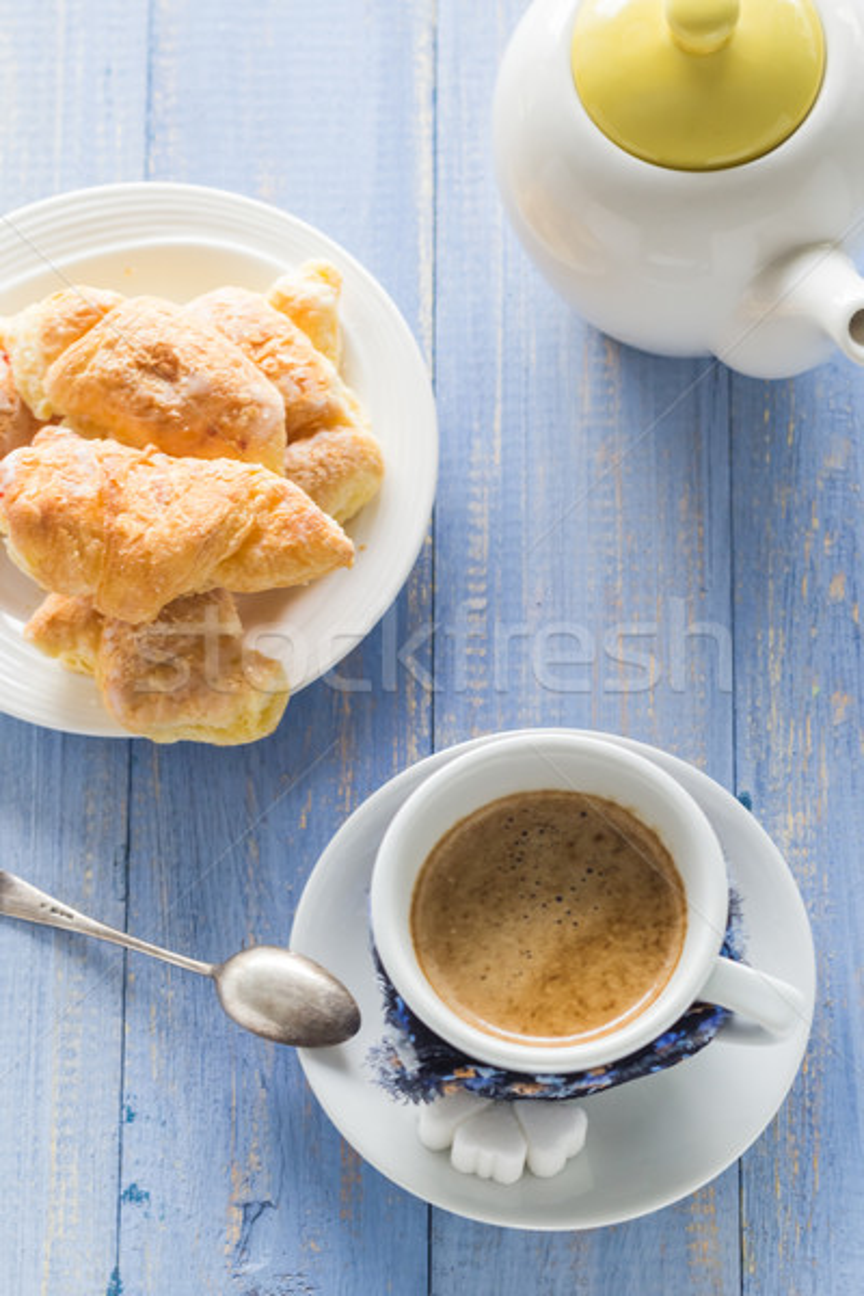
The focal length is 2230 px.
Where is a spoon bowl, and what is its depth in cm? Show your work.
Location: (286, 999)
Endpoints: (214, 968), (359, 1027)
Size in pixels = sqrt((359 - 214)**2 + (1027 - 968)**2) = 157 px
Physical size ~ 4.4 cm
Depth = focal length * physical size / size in pixels = 2230 * 4.4 / 157 = 62.5 cm
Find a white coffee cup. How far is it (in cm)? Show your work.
Location: (653, 813)
Endpoints: (394, 817), (800, 999)
Size in pixels = sqrt((800 - 394)**2 + (999 - 817)**2) = 445 px
Physical size ~ 11.8 cm
Depth = focal length * physical size / size in pixels = 2230 * 11.8 / 445 = 59.1 cm
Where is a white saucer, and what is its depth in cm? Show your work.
Location: (621, 1119)
Endpoints: (301, 1050), (798, 1063)
Size in pixels = sqrt((798 - 301)**2 + (1063 - 1050)**2) = 497 px
Physical size ~ 13.9 cm
Depth = focal length * physical size / size in pixels = 2230 * 13.9 / 497 = 62.4 cm
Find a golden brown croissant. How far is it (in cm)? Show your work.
Location: (169, 668)
Endpoints: (29, 623), (284, 705)
Size in pixels = sqrt((284 - 29)**2 + (705 - 623)**2) = 268 px
Physical size ~ 7.6 cm
Depth = focal length * physical size / size in pixels = 2230 * 7.6 / 268 = 63.2 cm
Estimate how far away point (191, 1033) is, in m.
0.666
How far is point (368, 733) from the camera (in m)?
0.675
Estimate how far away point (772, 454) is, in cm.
68.7
